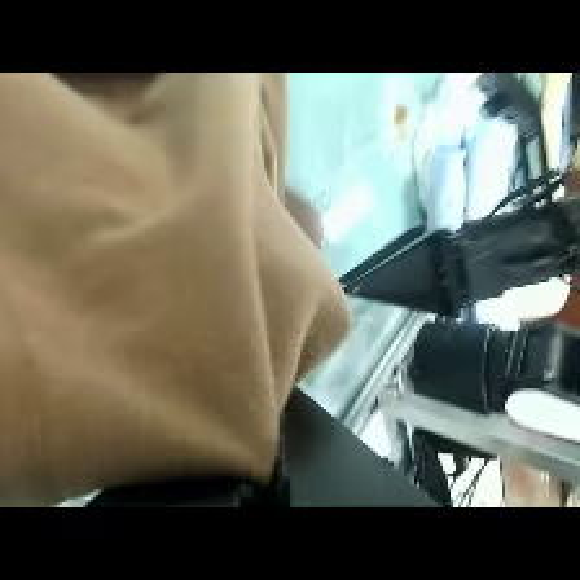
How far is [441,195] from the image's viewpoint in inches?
25.48

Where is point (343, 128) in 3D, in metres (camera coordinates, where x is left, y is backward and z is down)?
(-0.060, -0.513, -0.142)

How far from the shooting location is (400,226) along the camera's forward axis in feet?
2.017

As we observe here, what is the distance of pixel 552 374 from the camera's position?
50.0 cm

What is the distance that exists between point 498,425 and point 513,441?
0.067 ft

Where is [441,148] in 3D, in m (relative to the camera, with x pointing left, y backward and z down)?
(-0.181, -0.660, -0.161)

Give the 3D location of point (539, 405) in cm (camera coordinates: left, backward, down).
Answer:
(-22.1, -51.0, 8.6)

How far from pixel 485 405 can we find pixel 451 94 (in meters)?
0.372

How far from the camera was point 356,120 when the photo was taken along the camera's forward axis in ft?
1.745

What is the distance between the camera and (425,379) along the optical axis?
59.4 centimetres

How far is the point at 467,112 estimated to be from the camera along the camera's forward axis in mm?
752

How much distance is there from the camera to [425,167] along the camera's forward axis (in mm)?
659

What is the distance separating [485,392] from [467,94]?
0.392 metres

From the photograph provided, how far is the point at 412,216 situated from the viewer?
64.5 centimetres

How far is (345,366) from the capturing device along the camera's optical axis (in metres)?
0.516

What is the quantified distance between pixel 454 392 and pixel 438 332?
0.197ft

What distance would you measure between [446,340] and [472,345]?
0.028 m

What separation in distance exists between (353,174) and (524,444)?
0.267 m
